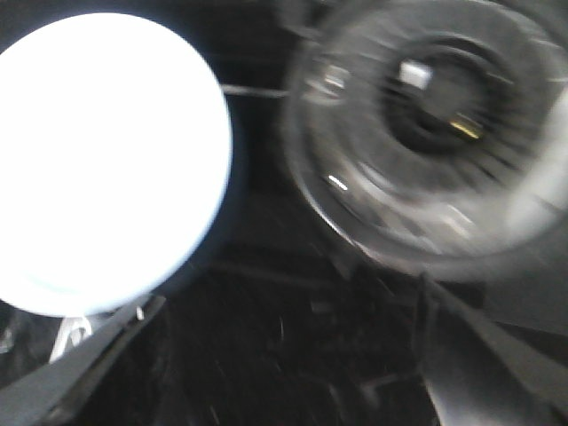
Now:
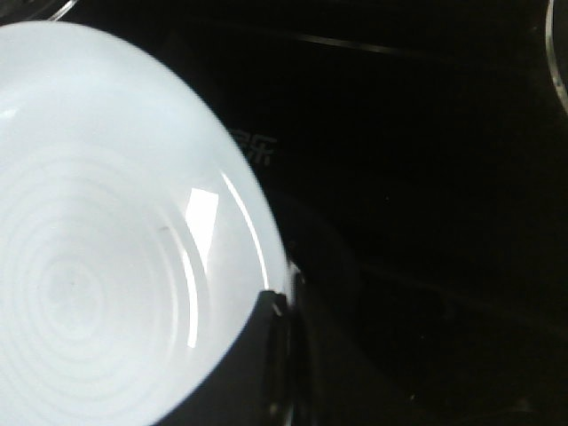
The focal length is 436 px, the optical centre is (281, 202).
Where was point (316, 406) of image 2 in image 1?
on the gripper
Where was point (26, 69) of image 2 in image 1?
out of view
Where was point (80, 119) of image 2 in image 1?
out of view
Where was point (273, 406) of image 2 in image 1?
on the gripper
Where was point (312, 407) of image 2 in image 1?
on the gripper
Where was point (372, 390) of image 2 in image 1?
on the gripper
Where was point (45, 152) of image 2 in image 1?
out of view
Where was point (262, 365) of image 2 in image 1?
on the gripper
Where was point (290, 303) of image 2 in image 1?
on the gripper
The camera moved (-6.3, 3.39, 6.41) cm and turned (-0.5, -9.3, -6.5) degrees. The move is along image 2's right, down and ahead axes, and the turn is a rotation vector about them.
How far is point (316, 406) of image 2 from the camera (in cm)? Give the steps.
In image 1: it moves with the camera, so can't triangulate
Estimated depth ≈ 6.5 cm
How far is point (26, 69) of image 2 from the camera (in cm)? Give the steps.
In image 1: out of view, so can't triangulate
Estimated depth ≈ 14.6 cm
